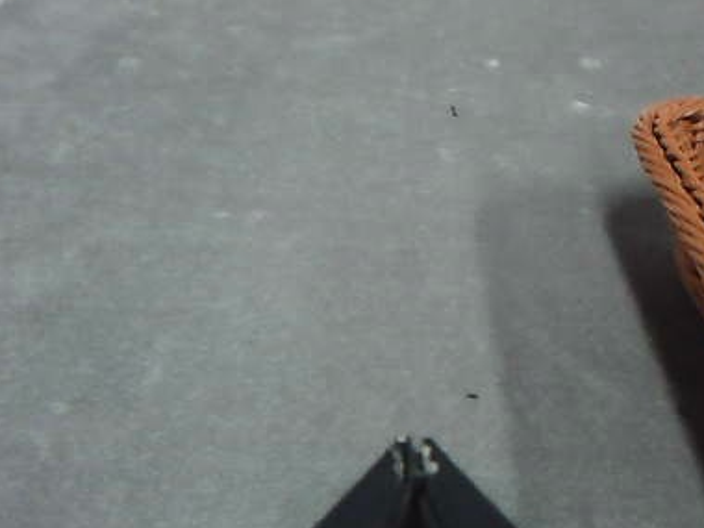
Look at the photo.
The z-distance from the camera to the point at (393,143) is 0.458m.
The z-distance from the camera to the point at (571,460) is 0.267m.
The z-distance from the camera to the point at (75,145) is 0.460m.
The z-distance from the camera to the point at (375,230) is 0.386m.
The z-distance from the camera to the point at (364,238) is 0.380m.
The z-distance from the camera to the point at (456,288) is 0.347m.
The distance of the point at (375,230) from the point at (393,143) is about 0.089m.
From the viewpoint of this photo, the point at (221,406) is 0.292m away.
